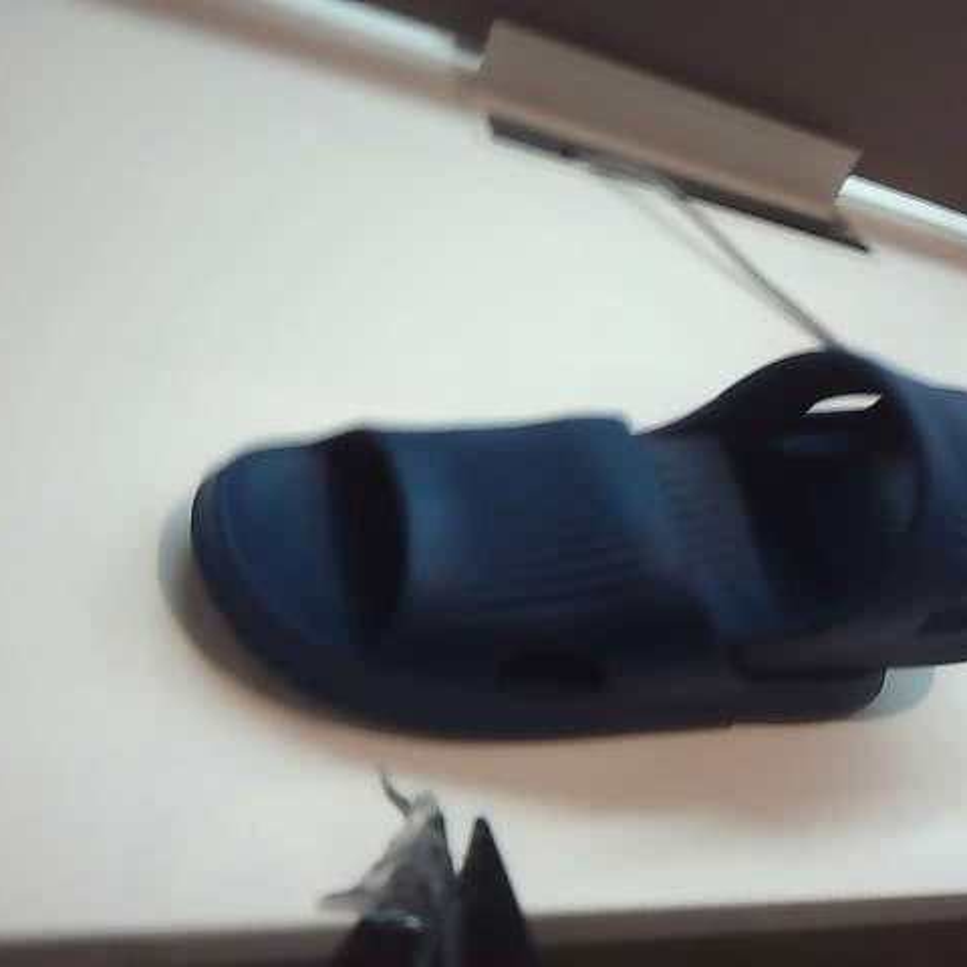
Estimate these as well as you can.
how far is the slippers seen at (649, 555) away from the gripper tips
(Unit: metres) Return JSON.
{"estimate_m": 0.199}
